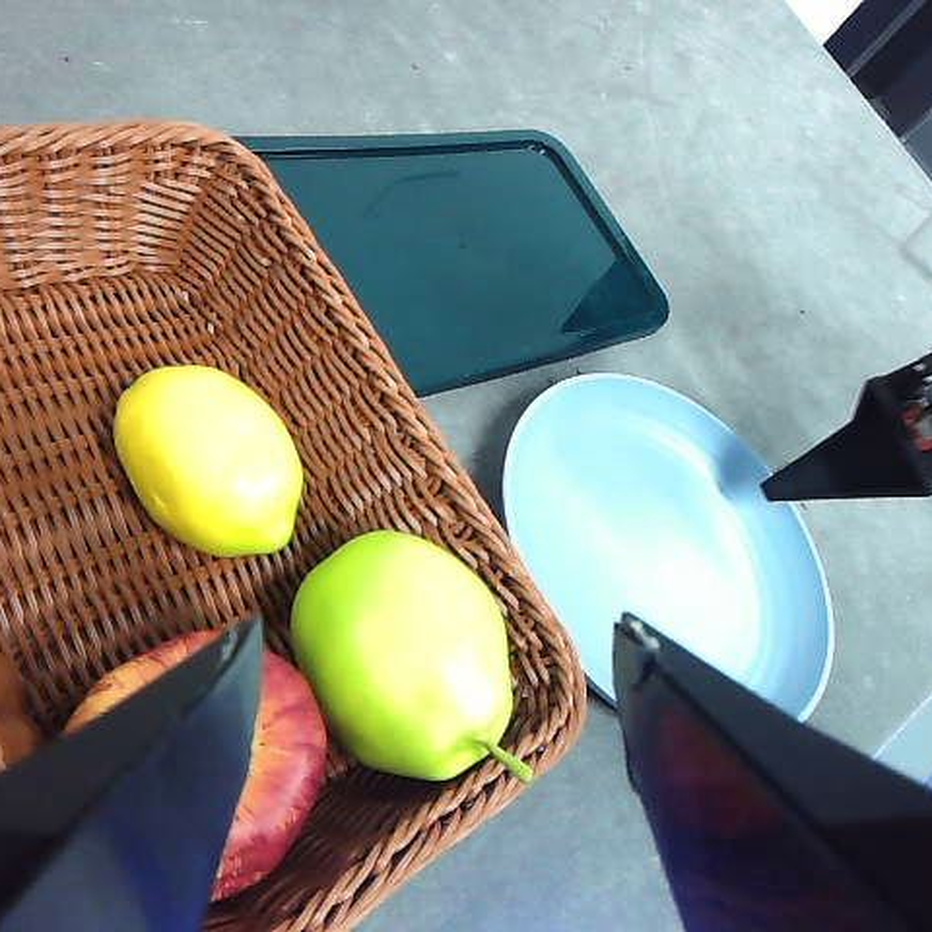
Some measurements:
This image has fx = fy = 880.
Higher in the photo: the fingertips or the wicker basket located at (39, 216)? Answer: the wicker basket located at (39, 216)
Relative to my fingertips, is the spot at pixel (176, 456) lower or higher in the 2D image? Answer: higher
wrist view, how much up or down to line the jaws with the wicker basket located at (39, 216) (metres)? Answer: up by 0.042 metres
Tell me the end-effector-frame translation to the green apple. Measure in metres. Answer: left by 0.011 metres, down by 0.079 metres, forward by 0.120 metres
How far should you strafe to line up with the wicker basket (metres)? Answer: left by 0.156 metres
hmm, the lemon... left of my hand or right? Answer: left
